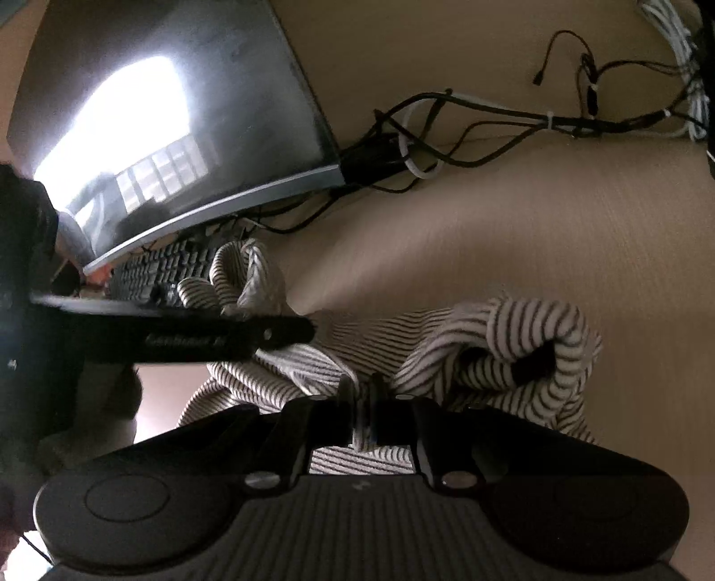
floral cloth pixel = No floral cloth visible.
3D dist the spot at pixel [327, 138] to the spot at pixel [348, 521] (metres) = 0.212
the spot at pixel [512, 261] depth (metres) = 0.233
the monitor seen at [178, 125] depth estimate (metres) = 0.233
